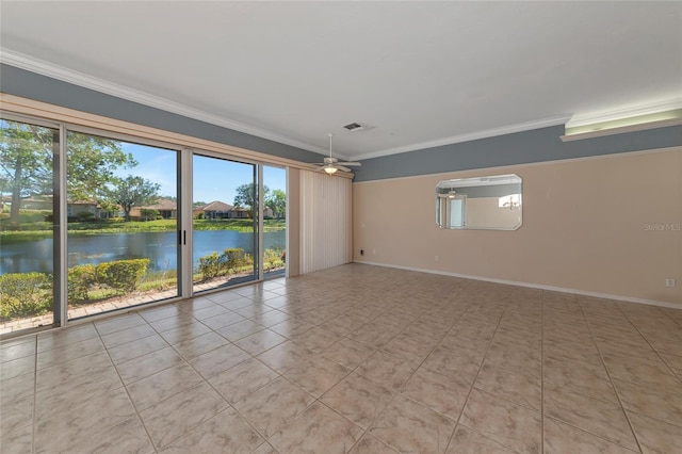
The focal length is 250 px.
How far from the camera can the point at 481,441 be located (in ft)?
4.91

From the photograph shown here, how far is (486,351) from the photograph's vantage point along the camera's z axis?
250 cm

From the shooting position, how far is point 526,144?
4.65 metres

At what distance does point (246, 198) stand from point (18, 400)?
3.56m

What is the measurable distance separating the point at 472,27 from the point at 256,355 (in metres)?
3.68

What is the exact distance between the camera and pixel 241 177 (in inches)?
187

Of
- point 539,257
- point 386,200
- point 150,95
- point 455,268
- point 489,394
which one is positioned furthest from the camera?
point 386,200

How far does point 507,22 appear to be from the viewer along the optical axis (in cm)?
219

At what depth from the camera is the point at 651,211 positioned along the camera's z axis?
3729 mm

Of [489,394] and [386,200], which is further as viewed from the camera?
[386,200]

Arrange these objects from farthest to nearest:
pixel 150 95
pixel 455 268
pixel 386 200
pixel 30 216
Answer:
pixel 386 200 > pixel 455 268 > pixel 150 95 > pixel 30 216

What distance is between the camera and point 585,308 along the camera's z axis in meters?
3.59

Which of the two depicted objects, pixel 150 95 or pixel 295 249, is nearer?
pixel 150 95

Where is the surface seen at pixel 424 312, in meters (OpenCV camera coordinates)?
(1.18, 1.21, 3.50)

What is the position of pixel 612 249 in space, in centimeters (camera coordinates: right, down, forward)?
(436, 37, 398)

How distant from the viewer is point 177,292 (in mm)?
4008

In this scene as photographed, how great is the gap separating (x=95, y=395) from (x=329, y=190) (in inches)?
210

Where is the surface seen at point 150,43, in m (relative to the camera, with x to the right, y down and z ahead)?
(-1.89, -1.83, 2.46)

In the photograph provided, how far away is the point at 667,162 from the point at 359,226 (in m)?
5.60

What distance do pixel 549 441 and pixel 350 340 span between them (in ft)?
5.54

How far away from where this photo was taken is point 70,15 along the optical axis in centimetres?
214

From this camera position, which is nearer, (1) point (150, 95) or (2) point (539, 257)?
(1) point (150, 95)

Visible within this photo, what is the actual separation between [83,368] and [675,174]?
7.56 meters
